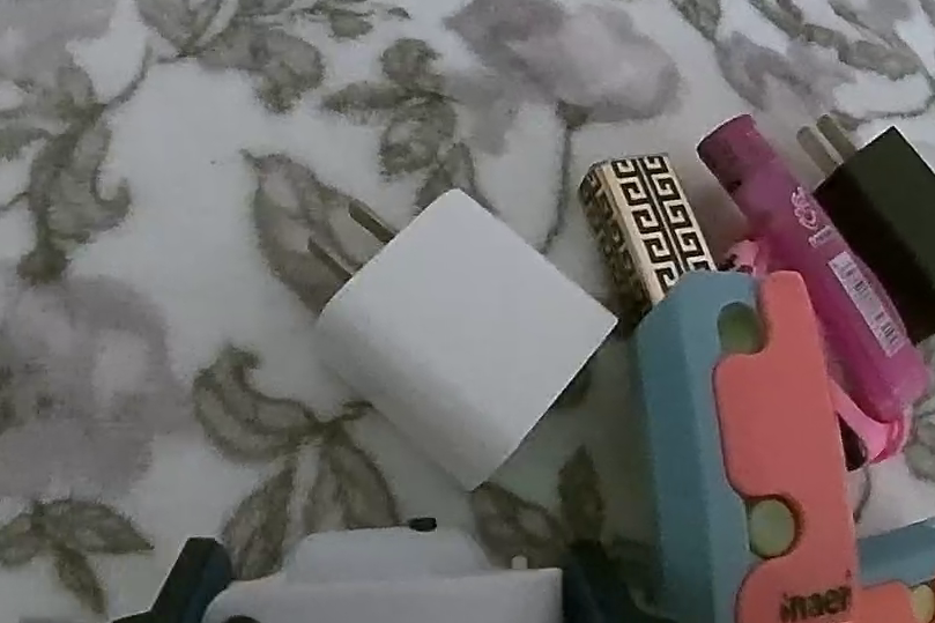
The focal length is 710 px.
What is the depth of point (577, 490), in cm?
14.6
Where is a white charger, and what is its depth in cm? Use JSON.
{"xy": [458, 327], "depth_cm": 12.6}
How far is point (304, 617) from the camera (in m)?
0.09
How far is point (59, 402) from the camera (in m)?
0.14
